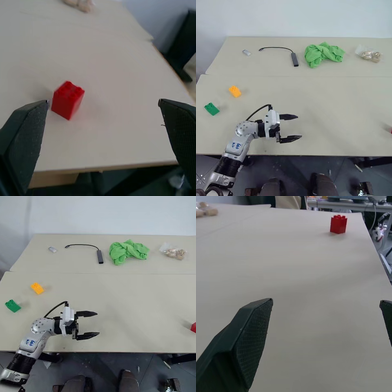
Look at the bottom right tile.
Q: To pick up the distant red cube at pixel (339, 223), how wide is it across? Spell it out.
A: five centimetres
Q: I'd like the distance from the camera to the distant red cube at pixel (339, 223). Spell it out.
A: forty-three centimetres
